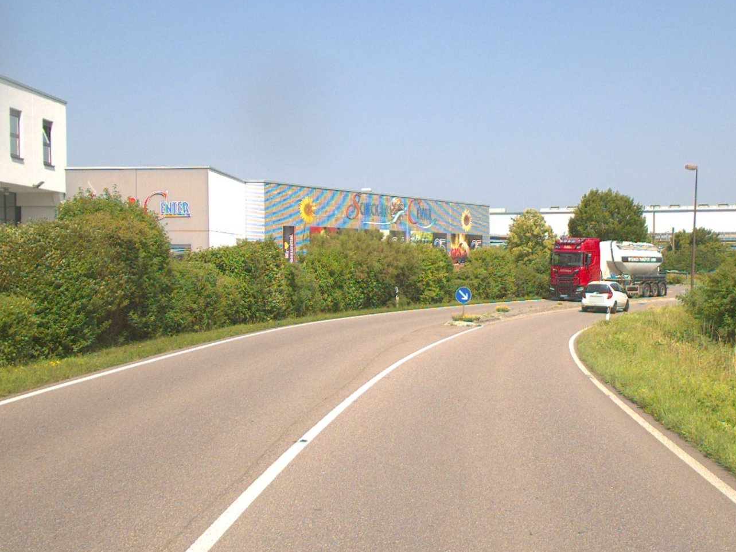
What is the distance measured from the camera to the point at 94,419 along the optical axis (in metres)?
10.4

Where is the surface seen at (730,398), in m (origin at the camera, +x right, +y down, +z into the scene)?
(4.75, 1.53, 11.82)

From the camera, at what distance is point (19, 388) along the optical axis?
1280 centimetres

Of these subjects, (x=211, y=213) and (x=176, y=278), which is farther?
(x=211, y=213)

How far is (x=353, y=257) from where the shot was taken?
41583mm

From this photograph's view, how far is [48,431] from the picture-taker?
9.59 m

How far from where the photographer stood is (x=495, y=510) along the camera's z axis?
645 centimetres

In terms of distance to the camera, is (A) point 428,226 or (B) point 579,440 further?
(A) point 428,226

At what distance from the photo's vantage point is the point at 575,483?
7269 millimetres

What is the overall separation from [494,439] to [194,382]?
610cm

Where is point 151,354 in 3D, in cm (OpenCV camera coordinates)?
(-425, 147, 1863)

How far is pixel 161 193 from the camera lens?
161ft

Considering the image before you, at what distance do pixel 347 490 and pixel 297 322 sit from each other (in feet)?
80.2

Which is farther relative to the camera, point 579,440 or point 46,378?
point 46,378

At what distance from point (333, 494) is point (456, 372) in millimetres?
10139

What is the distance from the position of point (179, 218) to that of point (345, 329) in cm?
2165

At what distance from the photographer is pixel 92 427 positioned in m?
9.92

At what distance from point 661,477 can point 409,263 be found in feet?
125

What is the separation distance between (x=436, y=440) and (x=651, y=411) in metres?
3.74

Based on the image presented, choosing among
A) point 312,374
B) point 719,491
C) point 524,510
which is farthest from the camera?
point 312,374

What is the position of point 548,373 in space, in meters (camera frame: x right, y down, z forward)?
(3.39, 1.75, 17.14)

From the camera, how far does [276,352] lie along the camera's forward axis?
20115 millimetres

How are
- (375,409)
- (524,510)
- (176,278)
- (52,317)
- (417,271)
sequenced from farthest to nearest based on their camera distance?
(417,271)
(176,278)
(52,317)
(375,409)
(524,510)
